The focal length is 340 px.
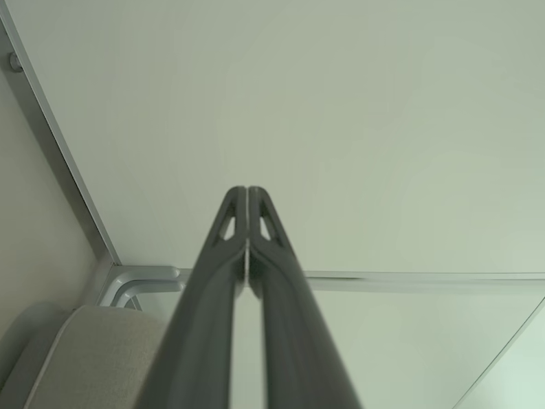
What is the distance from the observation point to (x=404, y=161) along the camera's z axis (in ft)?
2.116

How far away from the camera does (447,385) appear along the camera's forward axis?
119.8 cm

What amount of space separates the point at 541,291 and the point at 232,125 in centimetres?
82.2

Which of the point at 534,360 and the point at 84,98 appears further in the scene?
the point at 534,360

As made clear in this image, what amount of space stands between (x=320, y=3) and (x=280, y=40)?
0.254 feet

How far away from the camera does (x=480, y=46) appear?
1.662ft

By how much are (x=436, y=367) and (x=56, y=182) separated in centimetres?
121.7

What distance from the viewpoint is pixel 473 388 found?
3.978 ft

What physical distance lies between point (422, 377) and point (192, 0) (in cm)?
126.5

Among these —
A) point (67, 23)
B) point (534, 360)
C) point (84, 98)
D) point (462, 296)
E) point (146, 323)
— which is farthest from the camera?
point (534, 360)

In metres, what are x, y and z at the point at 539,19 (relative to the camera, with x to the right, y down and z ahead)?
(0.381, -0.264, 0.481)

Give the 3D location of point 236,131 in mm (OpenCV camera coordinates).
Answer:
(-67, -136, 612)

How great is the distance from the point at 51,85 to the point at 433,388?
1.415 metres

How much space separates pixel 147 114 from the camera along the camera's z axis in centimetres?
58.7

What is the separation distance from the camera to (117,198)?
28.27 inches

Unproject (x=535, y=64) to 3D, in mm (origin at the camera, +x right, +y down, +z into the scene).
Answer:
(401, -214, 522)

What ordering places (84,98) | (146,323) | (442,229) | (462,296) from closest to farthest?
(84,98), (146,323), (442,229), (462,296)

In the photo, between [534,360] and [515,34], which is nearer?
[515,34]

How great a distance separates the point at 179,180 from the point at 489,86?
57.2 centimetres

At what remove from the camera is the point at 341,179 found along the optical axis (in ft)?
2.228

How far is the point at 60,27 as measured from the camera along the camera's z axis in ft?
1.584

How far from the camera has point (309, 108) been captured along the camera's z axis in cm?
57.9

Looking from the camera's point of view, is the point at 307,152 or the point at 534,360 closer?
the point at 307,152
